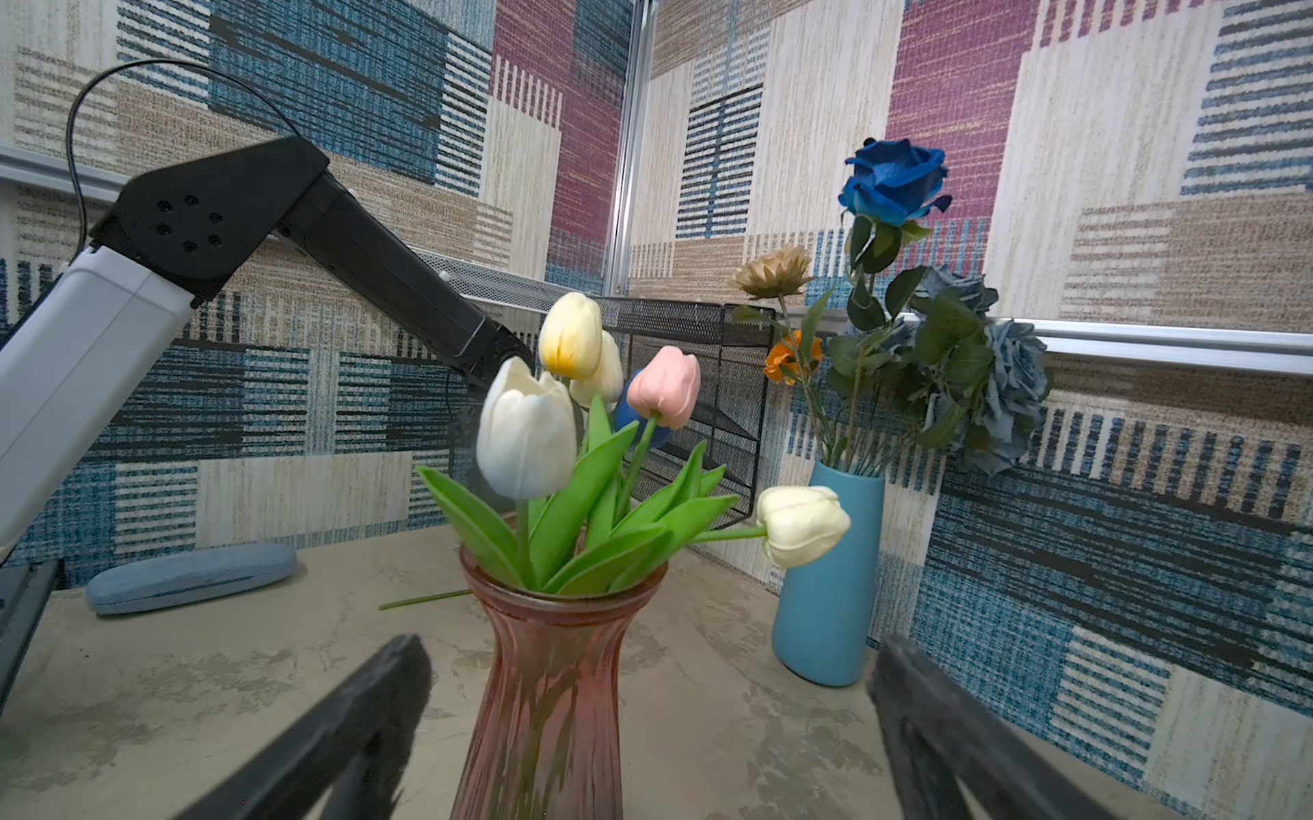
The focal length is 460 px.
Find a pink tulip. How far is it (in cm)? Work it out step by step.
Location: (663, 388)
Edge pixels: (655, 410), (682, 352)
Apparent size = sqrt((682 - 655)**2 + (410 - 352)**2) = 64 px
Real size ~ 3.4 cm
Distance = focal length * real size / apparent size = 460 * 3.4 / 64 = 24.4 cm
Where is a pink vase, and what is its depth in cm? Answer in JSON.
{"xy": [544, 744], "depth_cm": 20.6}
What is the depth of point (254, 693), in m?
0.385
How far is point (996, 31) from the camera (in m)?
0.513
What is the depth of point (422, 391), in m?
0.763
